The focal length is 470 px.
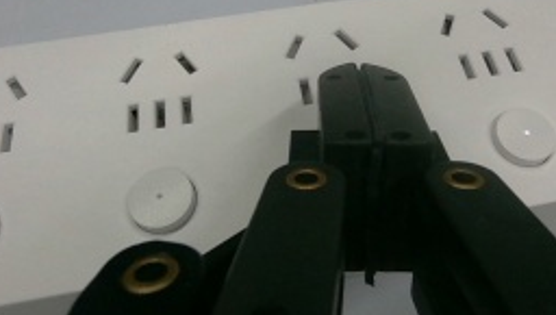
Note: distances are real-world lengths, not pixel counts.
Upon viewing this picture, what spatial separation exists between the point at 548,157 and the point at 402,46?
0.150ft

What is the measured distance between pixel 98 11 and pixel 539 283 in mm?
173

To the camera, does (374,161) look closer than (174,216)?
Yes

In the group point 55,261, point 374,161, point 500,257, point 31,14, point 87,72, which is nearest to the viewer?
point 500,257

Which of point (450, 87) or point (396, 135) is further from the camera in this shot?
point (450, 87)

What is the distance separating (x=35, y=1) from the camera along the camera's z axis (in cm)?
18.4

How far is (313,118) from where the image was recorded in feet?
0.370

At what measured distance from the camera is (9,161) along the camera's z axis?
115 millimetres

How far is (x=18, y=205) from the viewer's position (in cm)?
11.0

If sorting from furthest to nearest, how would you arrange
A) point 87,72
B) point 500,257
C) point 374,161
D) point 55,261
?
point 87,72 → point 55,261 → point 374,161 → point 500,257

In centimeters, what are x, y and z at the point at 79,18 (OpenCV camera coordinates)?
(-7.3, -5.2, 17.9)

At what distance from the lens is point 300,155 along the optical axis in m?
0.091

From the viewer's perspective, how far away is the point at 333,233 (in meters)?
0.065

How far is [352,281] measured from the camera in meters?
0.128

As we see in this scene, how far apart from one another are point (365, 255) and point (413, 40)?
0.211 feet

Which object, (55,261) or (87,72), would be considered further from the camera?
(87,72)

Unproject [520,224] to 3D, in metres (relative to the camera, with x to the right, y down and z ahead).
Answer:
(0.034, 0.009, 0.063)

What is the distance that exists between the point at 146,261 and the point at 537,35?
0.115m

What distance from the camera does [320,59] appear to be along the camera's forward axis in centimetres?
12.2

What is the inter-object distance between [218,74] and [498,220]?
0.080 m

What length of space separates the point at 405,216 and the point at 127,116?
0.072 metres

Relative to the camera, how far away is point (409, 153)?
0.078 m

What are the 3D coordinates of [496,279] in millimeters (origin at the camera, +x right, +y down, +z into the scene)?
(26, 14, 55)
